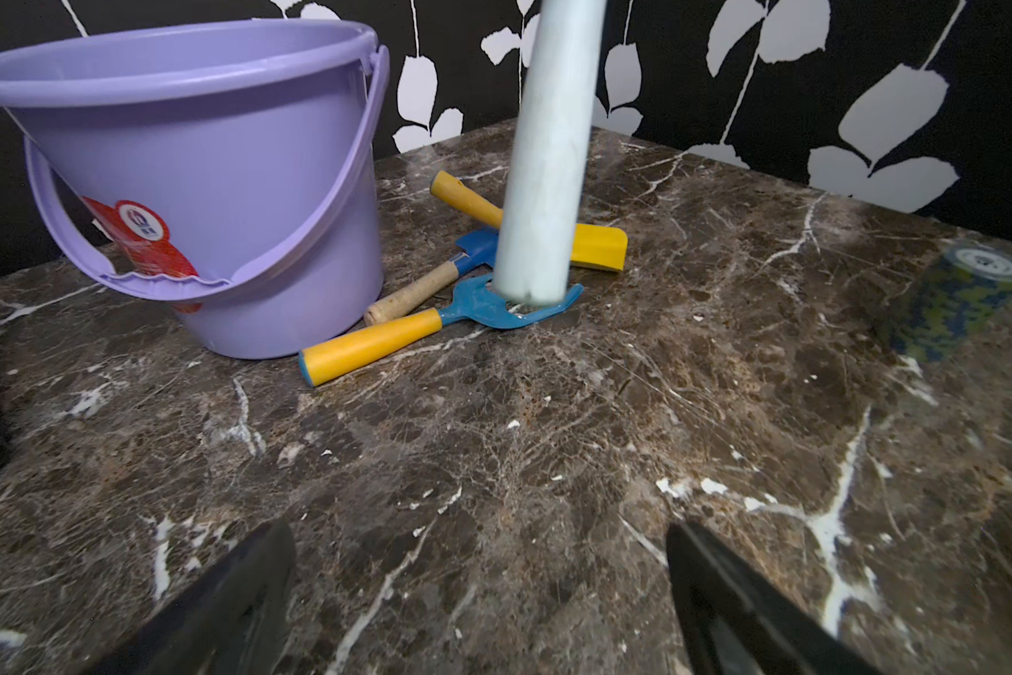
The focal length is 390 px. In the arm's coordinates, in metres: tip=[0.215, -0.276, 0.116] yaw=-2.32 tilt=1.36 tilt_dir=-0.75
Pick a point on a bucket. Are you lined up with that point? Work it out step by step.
Bucket: pixel (205, 129)
Going straight down, the gripper lands at: (482, 659)
Gap right in the picture ≈ -0.123 m
Gap up in the picture ≈ 0.147 m
Picture right, in the arm's axes = (cos(yaw), sin(yaw)) = (cos(-2.32), sin(-2.32)) = (-0.681, -0.732)
Picture up, in the arm's axes = (-sin(yaw), cos(yaw)) = (0.732, -0.681)
Move = gap right × picture right + gap up × picture up = -0.123 × (-0.681, -0.732) + 0.147 × (0.732, -0.681) = (0.191, -0.010) m
Target = tip + move = (0.215, -0.276) + (0.191, -0.010) = (0.406, -0.286) m
Length of the move = √(0.191² + (-0.010)²) = 0.191 m
Lined up (within 0.02 m)? 0.191 ≥ 0.02, so no
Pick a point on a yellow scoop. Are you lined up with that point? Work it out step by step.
Yellow scoop: pixel (600, 244)
Going straight down, the gripper lands at: (482, 659)
Gap right in the picture ≈ 0.114 m
Gap up in the picture ≈ 0.281 m
Picture right, in the arm's axes = (cos(yaw), sin(yaw)) = (cos(-2.32), sin(-2.32)) = (-0.681, -0.732)
Picture up, in the arm's axes = (-sin(yaw), cos(yaw)) = (0.732, -0.681)
Move = gap right × picture right + gap up × picture up = 0.114 × (-0.681, -0.732) + 0.281 × (0.732, -0.681) = (0.128, -0.275) m
Target = tip + move = (0.215, -0.276) + (0.128, -0.275) = (0.343, -0.551) m
Length of the move = √(0.128² + (-0.275)²) = 0.303 m
Lined up (within 0.02 m)? 0.303 ≥ 0.02, so no
